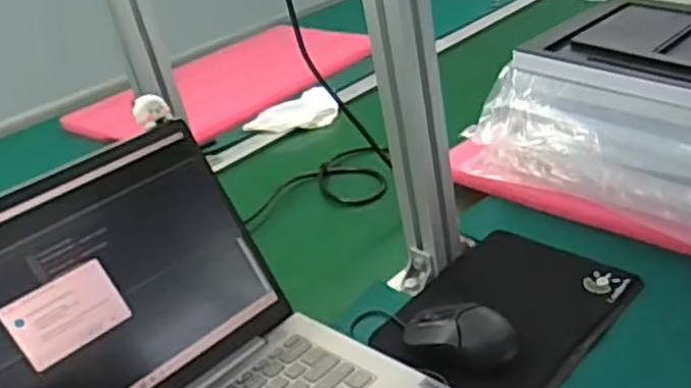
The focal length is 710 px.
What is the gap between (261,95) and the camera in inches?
45.96

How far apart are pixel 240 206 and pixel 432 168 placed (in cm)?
33.2

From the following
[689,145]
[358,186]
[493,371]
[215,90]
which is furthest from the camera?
[215,90]

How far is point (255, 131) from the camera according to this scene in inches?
45.51

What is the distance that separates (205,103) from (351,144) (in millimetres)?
265

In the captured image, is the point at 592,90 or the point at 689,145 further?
the point at 592,90

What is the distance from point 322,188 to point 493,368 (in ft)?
1.463

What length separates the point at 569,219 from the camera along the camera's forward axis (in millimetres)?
763

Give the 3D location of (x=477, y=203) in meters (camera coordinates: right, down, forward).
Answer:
(0.156, 0.012, 0.821)

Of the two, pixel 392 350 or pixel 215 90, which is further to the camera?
pixel 215 90

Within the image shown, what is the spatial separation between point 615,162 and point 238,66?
66.3 cm

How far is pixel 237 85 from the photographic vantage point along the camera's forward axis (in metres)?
1.168

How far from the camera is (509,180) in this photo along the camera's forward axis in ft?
2.697

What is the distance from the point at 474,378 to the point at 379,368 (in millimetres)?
82

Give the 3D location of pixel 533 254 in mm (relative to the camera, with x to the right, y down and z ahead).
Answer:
(197, 64, 722)

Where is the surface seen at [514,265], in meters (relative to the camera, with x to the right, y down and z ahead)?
(0.173, 0.074, 0.705)

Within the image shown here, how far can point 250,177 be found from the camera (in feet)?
3.248

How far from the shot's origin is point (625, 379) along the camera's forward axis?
0.550 meters

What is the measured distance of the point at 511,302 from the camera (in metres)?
0.650

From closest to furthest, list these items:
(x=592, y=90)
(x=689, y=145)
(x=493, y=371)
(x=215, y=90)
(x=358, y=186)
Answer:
1. (x=493, y=371)
2. (x=689, y=145)
3. (x=592, y=90)
4. (x=358, y=186)
5. (x=215, y=90)

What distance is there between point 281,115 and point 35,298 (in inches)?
24.62

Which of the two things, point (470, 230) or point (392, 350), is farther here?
point (470, 230)

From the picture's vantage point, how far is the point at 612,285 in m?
0.651
